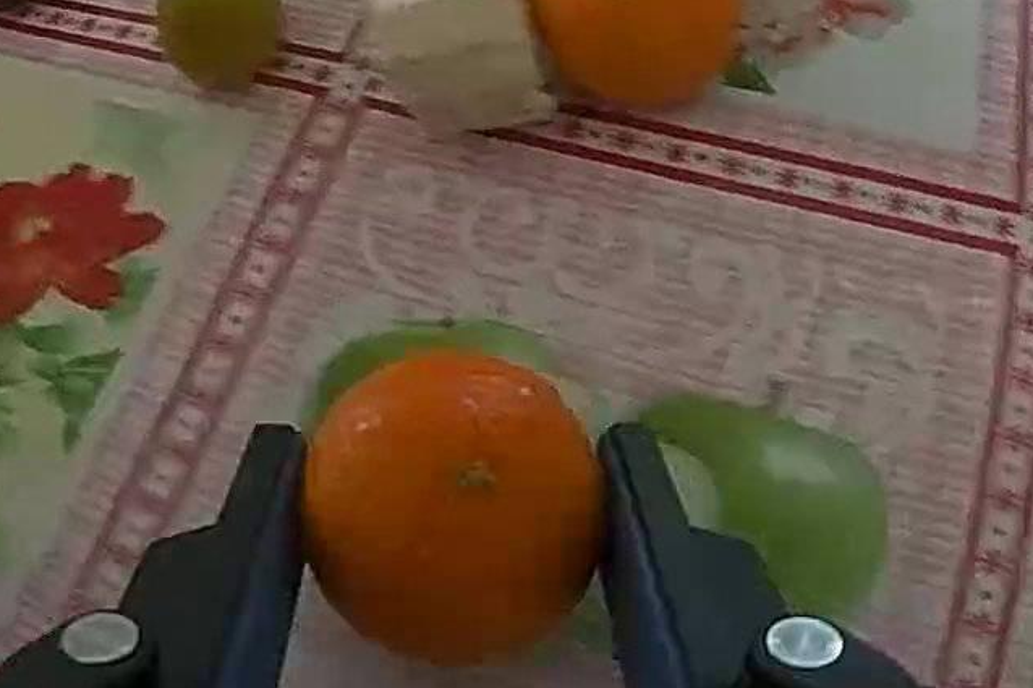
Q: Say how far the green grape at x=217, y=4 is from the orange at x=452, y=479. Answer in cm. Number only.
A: 9.9
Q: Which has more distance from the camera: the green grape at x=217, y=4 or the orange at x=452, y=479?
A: green grape
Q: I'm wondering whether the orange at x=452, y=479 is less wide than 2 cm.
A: no
